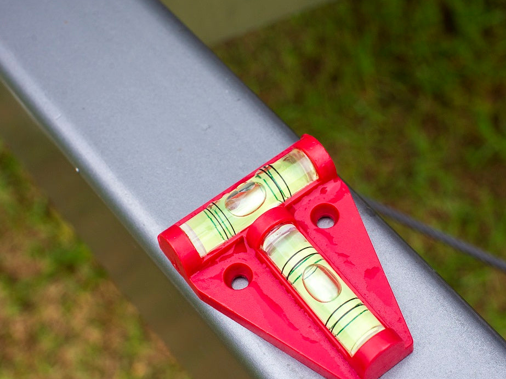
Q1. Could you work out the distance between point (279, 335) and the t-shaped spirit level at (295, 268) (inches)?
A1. 0.7 inches

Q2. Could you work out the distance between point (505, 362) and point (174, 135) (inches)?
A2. 4.7 inches

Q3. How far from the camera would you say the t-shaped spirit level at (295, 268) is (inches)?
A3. 11.1 inches

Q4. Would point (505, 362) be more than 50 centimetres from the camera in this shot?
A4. no

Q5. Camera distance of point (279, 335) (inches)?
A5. 11.1 inches

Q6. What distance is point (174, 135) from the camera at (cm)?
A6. 31.5 centimetres

